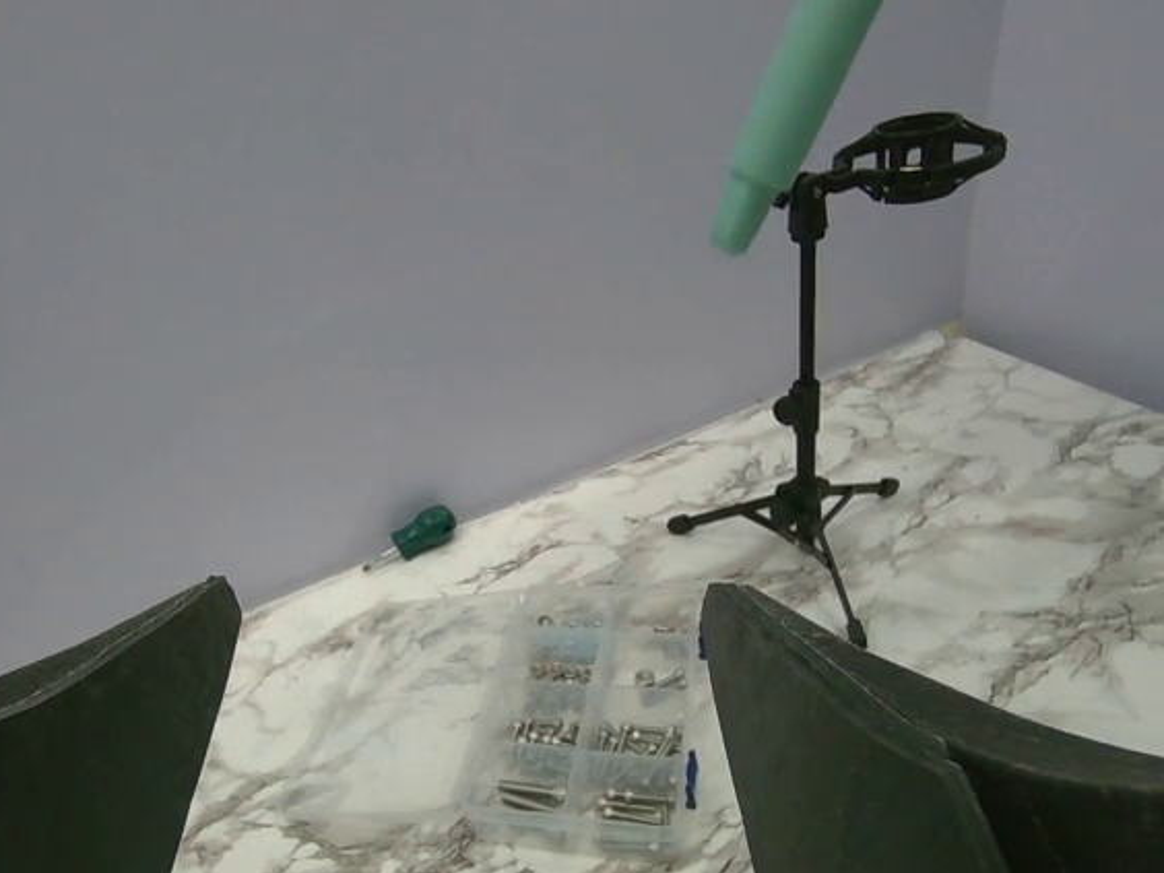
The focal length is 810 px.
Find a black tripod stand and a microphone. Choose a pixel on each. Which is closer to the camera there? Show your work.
Black tripod stand: at (913, 145), depth ≈ 49.0 cm
Microphone: at (789, 112), depth ≈ 35.9 cm
Comparison: 35.9 < 49.0
Closer: microphone
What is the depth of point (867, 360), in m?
0.882
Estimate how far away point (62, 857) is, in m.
0.092
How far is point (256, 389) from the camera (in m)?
0.649
